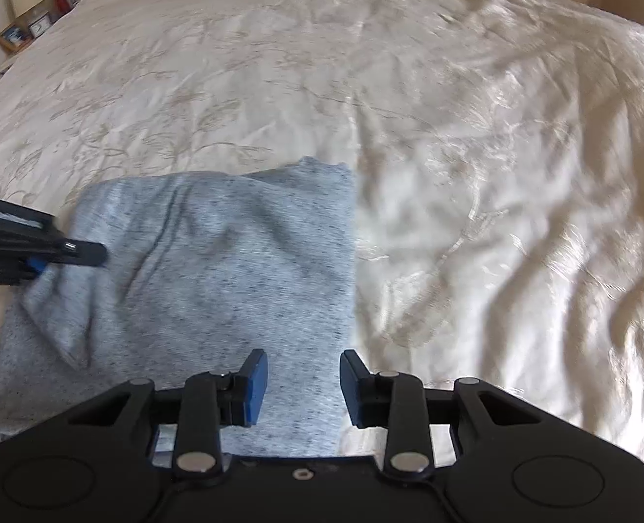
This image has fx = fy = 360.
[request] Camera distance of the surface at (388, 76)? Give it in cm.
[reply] 38.8 cm
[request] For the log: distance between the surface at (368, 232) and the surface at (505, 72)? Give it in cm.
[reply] 30.7 cm
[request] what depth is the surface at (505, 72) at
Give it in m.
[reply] 0.380 m
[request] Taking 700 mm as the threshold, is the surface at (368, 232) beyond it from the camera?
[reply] No
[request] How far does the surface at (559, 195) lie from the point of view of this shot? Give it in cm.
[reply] 28.8 cm
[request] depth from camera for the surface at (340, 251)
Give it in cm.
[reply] 25.9 cm
